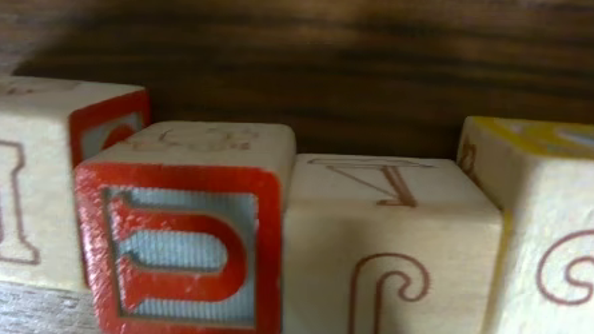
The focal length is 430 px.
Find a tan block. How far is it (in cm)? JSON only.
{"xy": [393, 223], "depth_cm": 5.9}
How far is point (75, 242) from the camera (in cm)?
6.6
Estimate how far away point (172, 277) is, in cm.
6.4
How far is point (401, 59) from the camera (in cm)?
8.3
